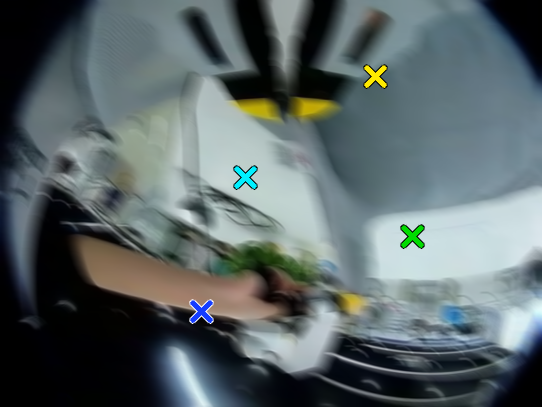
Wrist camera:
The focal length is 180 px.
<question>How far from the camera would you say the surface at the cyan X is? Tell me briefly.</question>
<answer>Maybe 17.7 inches.</answer>
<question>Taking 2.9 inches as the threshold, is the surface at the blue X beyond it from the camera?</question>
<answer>Yes.</answer>
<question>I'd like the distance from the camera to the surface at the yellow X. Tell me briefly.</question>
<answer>I'd estimate 5.6 inches.</answer>
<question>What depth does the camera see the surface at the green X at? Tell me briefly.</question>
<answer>14.9 inches, roughly.</answer>
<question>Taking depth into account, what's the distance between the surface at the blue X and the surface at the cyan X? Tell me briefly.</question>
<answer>13.3 inches</answer>
